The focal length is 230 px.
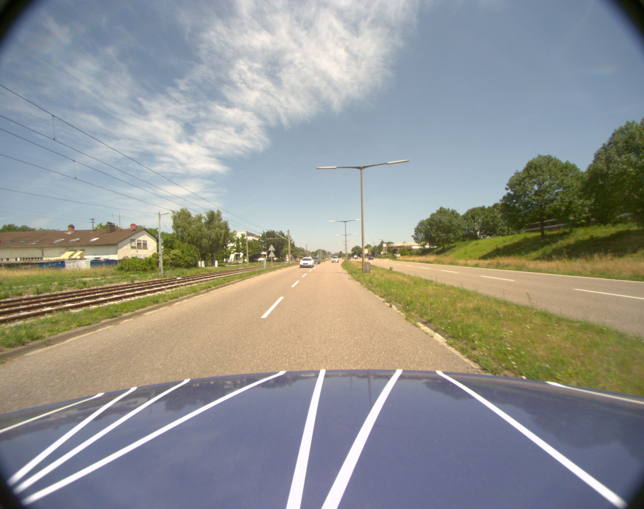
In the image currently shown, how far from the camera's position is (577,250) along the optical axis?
21.8 meters

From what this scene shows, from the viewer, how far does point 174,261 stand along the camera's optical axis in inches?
1328

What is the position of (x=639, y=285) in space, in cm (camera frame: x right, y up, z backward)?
(1322, -117, -944)

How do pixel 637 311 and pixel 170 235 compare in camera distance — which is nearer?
pixel 637 311

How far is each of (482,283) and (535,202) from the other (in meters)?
28.5

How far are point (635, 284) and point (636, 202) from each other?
14.6 metres

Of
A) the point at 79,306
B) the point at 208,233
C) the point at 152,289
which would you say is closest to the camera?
the point at 79,306

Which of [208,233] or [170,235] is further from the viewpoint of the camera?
[170,235]

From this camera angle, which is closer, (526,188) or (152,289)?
(152,289)

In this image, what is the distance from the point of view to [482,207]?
58.6 meters

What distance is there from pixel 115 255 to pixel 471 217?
74271 millimetres

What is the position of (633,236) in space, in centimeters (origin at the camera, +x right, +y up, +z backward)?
(2676, 179, -1953)

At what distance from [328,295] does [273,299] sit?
2272mm

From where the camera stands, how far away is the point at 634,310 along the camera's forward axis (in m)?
5.94

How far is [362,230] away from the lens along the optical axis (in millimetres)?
18197

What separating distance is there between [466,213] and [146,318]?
71.0 metres

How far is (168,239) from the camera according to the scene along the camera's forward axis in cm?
6997

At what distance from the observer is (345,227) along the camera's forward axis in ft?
151

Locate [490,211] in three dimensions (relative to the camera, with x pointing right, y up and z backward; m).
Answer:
(38.14, 10.37, -51.48)

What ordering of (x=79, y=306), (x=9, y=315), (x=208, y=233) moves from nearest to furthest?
(x=9, y=315) → (x=79, y=306) → (x=208, y=233)

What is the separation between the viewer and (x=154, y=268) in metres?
27.9

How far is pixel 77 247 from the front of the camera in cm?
3308

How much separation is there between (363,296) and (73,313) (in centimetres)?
996
